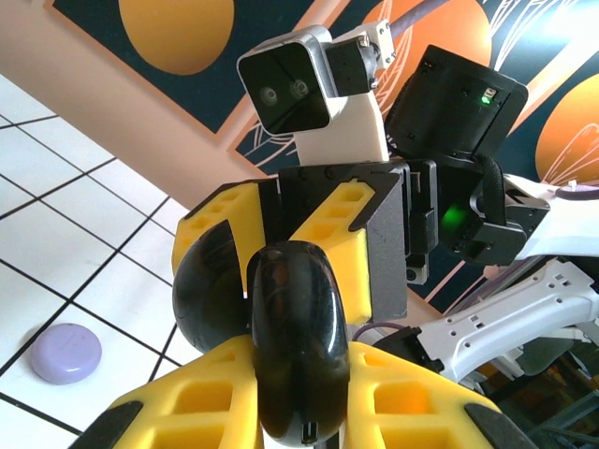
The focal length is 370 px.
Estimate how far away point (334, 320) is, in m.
0.07
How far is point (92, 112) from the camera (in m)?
0.62
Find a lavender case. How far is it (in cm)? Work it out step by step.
Position in the image: (65, 353)
Opposite edges: (43, 332), (87, 376)
Apparent size = √((87 − 43)² + (376 − 332)²) = 62 px
Actual size ≈ 4.8 cm
Distance from the camera = focal length × actual size ÷ apparent size = 370 × 4.8 ÷ 62 = 28.6 cm
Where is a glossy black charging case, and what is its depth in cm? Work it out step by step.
Position in the image: (295, 346)
Opposite edges: (254, 346), (348, 340)
Apparent size = √((348 − 254)² + (346 − 340)²) = 94 px
Actual size ≈ 1.8 cm
Distance from the camera = focal length × actual size ÷ apparent size = 370 × 1.8 ÷ 94 = 7.1 cm
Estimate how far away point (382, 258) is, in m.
0.13
